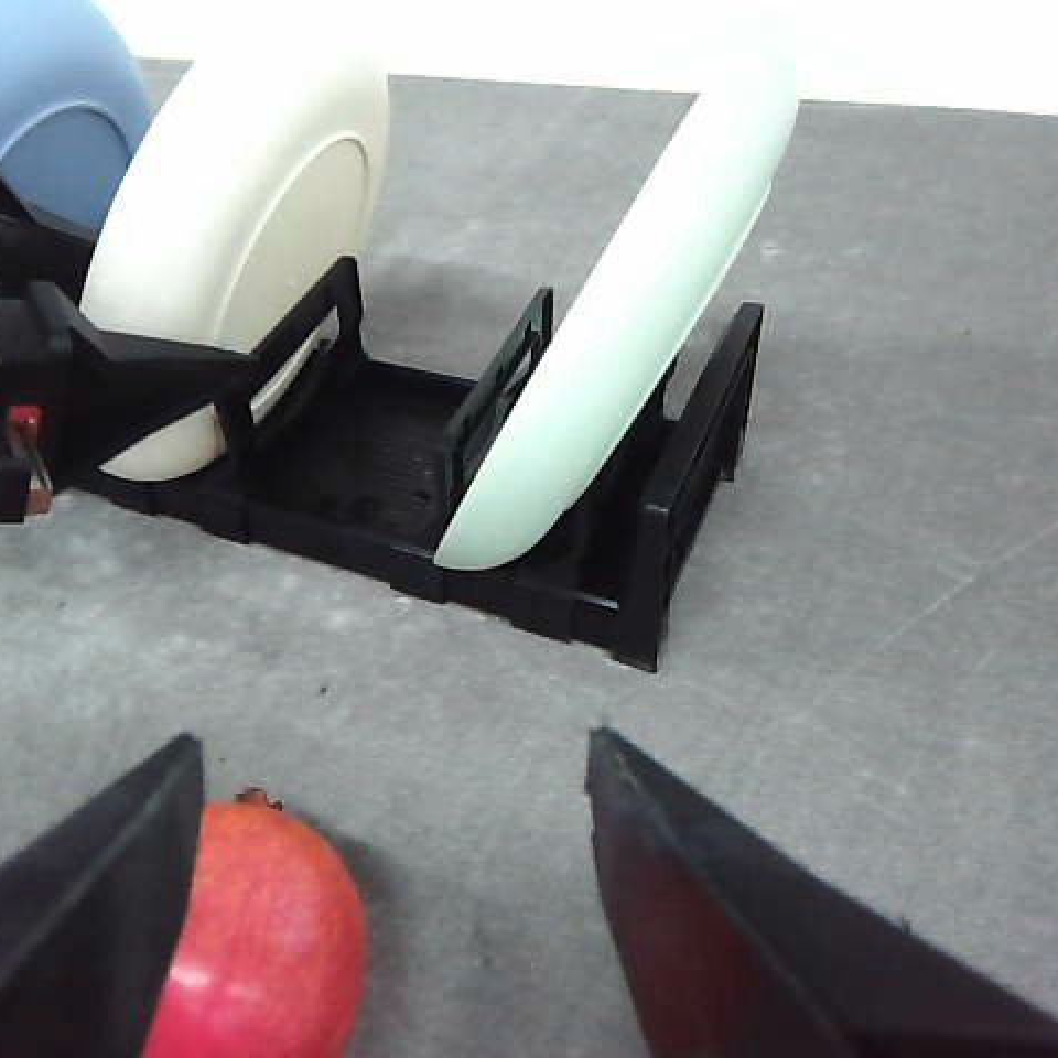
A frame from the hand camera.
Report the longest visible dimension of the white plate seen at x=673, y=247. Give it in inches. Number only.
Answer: 6.4
